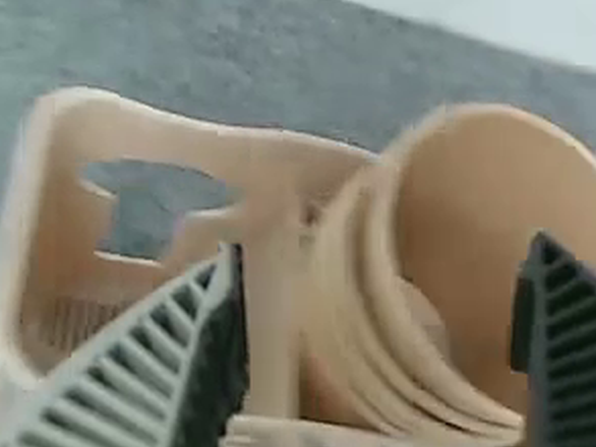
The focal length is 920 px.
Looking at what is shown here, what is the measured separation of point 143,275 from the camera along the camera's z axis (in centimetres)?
33.7

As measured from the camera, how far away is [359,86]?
472 mm

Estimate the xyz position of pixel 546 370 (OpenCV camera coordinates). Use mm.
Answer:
(28, 16, 102)

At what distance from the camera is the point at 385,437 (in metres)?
0.226

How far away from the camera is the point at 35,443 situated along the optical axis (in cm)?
9.5

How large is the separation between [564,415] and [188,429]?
0.130 ft

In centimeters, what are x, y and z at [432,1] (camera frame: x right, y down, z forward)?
(7.1, -11.9, 48.0)

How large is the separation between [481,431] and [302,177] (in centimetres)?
8.7

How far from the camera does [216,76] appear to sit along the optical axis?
44.4cm

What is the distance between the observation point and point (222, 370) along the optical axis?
0.116m

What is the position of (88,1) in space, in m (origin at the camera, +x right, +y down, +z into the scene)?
(-0.099, -0.106, 0.436)

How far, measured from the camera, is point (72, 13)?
0.431m

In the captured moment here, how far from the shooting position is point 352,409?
0.745ft

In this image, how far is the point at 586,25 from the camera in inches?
19.07
